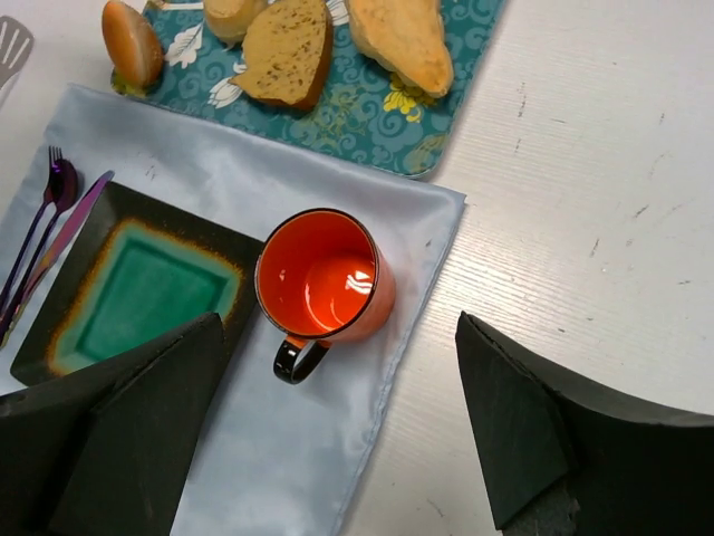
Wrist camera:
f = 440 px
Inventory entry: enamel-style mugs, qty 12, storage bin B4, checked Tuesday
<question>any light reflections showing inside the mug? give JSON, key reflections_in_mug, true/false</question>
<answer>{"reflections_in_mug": true}</answer>
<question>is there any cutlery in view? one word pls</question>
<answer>Yes</answer>
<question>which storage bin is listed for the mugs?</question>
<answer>The mugs are listed in storage bin B4.</answer>
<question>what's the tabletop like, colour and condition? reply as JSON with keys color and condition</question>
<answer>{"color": "white", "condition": "scuffed, with small dark marks"}</answer>
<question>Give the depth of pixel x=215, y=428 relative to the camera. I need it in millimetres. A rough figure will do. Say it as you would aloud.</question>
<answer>three hundred seventy-two millimetres</answer>
